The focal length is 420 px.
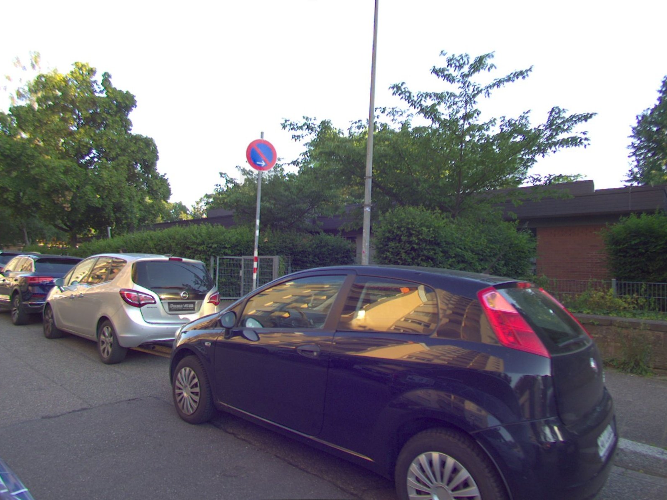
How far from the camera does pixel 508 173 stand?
37.6ft

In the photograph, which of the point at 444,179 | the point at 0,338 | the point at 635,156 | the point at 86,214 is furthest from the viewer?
the point at 635,156

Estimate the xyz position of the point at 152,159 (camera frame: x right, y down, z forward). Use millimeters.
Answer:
(-11060, -5387, 24886)

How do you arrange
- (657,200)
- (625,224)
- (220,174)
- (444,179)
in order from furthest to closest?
(220,174), (657,200), (625,224), (444,179)

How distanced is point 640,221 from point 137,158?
78.4 ft

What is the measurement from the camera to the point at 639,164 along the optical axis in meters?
42.0

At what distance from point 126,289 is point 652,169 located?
49991mm

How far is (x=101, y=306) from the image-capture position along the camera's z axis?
19.2ft

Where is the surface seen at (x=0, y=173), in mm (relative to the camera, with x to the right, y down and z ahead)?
(-18414, -4095, 22170)

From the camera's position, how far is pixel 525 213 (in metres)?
15.9

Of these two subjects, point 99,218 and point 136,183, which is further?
point 136,183

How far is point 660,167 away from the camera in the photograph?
3925 centimetres

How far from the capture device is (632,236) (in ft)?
39.7

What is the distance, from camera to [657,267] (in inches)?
461

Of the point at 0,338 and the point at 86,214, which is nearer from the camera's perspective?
the point at 0,338

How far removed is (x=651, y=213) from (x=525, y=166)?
22.5 feet

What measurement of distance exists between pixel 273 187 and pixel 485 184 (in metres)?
6.18

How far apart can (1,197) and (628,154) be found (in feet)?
177

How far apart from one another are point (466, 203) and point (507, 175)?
123cm

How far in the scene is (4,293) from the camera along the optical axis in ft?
30.7

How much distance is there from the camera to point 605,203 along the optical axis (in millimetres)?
14250

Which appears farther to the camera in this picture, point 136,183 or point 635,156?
point 635,156

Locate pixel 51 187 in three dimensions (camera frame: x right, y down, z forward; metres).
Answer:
(-14.51, -3.11, 20.78)
